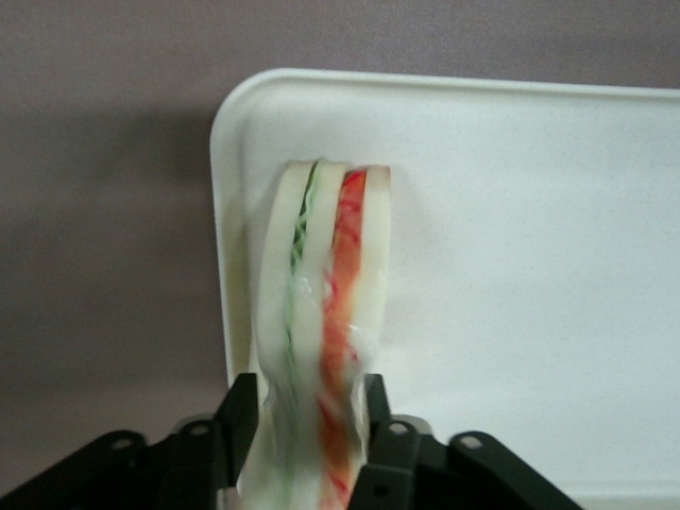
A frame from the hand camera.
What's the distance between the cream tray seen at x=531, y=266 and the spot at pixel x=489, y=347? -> About 5.2 cm.
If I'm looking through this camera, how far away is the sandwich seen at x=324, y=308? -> About 13.6 cm.
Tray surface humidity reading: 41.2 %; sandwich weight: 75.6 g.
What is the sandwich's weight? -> 75.6 g
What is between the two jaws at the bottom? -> It is a wrapped sandwich with white bread and red and green filling.
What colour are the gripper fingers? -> The gripper fingers are black.
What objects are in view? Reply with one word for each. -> Sandwich, tray, gripper
